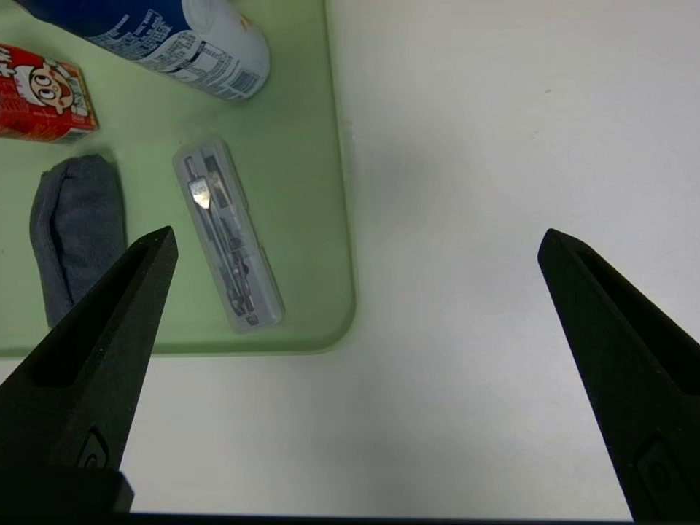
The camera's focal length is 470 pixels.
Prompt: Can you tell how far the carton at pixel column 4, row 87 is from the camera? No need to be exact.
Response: 0.26 metres.

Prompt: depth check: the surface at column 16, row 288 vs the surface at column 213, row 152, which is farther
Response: The surface at column 16, row 288.

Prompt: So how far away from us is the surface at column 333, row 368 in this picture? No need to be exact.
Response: 0.31 metres.

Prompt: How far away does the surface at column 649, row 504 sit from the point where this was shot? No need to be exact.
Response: 0.07 metres.

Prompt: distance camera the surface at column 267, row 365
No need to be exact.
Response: 0.32 metres.

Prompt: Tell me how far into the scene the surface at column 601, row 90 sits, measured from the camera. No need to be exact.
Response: 0.26 metres.

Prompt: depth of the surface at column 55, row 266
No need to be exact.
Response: 0.29 metres.

